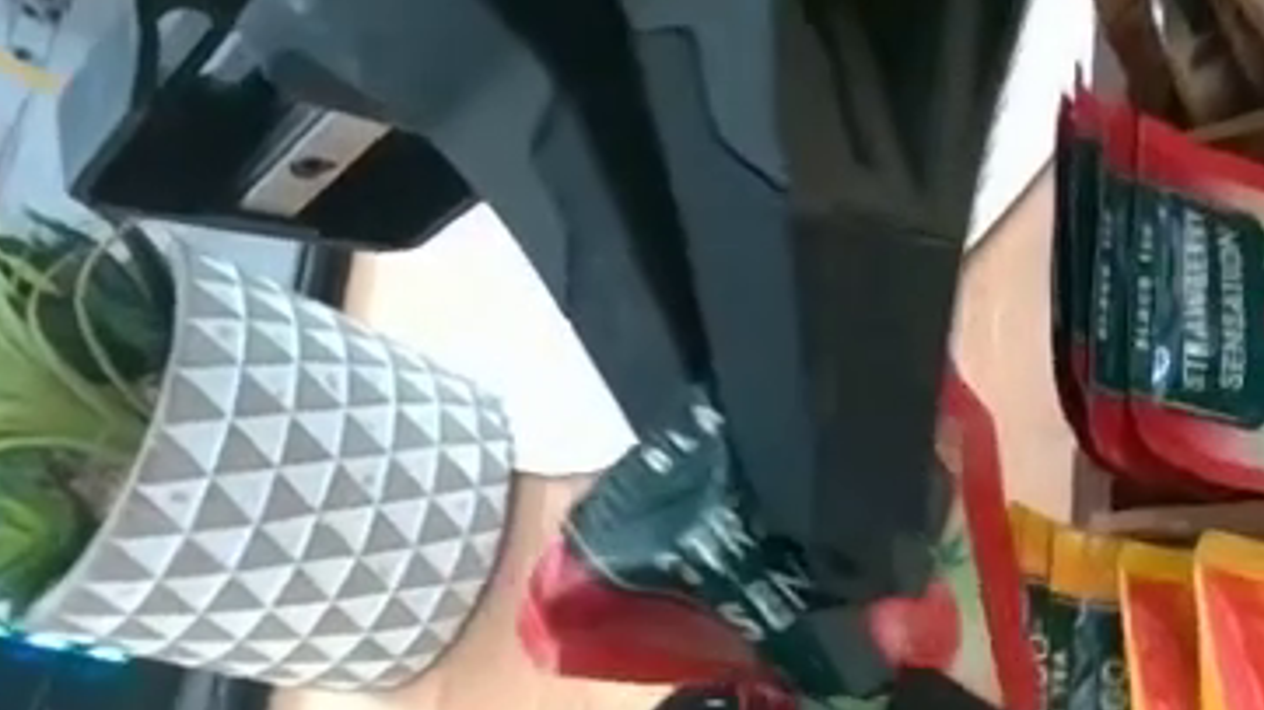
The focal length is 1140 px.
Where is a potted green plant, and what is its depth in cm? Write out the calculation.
Location: (211, 466)
Endpoints: (135, 653), (225, 265)
Span in the image = √((225 - 135)² + (653 - 265)²) = 398 px
Physical span ≈ 12.1 cm
Depth = focal length · physical span / span in the image = 1140 · 12.1 / 398 = 34.7 cm
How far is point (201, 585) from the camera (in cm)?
33.0
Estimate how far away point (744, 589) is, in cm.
9.5
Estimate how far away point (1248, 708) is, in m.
0.16
